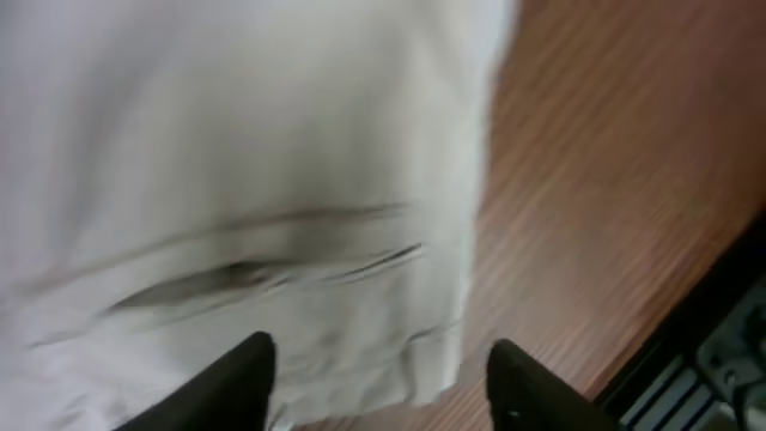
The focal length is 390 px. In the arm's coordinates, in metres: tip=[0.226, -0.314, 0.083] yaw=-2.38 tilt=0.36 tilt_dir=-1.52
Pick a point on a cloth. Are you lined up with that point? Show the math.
Cloth: pixel (243, 137)
Spot straight below the gripper: (334, 252)
Gap right in the image ~ -0.039 m
Gap up in the image ~ 0.052 m
Image right, in the arm's axes = (cos(yaw), sin(yaw)) = (cos(-2.38), sin(-2.38)) = (-0.724, -0.690)
Image up, in the arm's axes = (-sin(yaw), cos(yaw)) = (0.690, -0.724)
Move = gap right * image right + gap up * image up = -0.039 * (-0.724, -0.690) + 0.052 * (0.690, -0.724) = (0.064, -0.011) m
Target = tip + move = (0.226, -0.314) + (0.064, -0.011) = (0.290, -0.325) m
Distance to move = sqrt(0.064**2 + (-0.011)**2) = 0.065 m
Lined up (within 0.02 m)? 0.065 >= 0.02, so no
